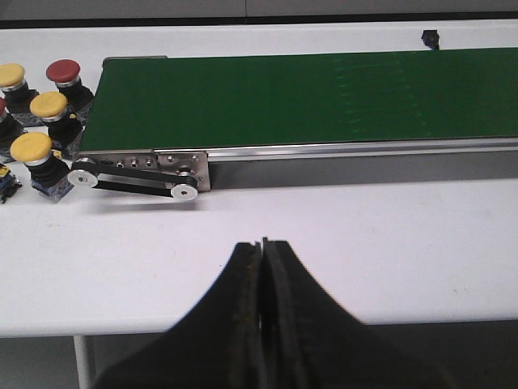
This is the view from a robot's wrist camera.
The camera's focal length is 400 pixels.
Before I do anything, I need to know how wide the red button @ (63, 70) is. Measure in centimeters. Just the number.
3.7
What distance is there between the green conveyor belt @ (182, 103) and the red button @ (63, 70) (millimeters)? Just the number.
152
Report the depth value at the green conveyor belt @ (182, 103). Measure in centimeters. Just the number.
44.1
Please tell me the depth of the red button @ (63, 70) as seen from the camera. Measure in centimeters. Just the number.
46.7
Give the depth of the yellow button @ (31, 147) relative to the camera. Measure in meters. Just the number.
0.396
